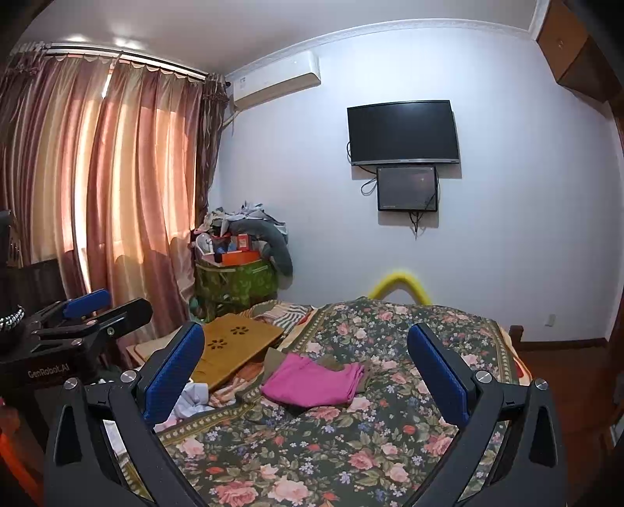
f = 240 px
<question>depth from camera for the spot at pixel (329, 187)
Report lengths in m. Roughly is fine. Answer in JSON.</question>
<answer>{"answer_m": 1.7}</answer>
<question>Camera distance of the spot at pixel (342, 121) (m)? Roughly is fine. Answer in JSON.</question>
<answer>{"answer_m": 1.6}</answer>
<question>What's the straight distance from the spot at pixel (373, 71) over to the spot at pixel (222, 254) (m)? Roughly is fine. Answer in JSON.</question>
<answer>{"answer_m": 1.8}</answer>
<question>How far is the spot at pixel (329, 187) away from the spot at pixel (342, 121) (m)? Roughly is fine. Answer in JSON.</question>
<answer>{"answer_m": 0.5}</answer>
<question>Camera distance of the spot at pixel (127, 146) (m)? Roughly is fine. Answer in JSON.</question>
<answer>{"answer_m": 1.3}</answer>
